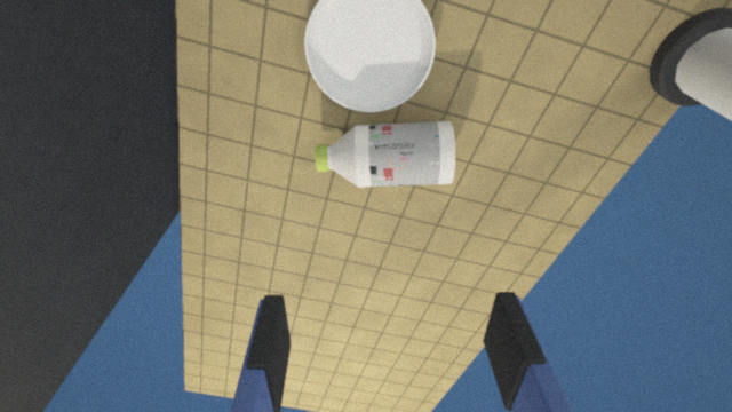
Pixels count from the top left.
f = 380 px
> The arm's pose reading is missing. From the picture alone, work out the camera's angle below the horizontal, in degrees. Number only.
53
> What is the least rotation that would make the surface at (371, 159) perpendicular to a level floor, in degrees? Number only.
67
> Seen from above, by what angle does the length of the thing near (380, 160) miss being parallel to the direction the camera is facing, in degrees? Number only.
84
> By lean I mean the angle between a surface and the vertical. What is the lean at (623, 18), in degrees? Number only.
90
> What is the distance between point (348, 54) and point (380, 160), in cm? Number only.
11
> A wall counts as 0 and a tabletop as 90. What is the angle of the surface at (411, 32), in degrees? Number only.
90
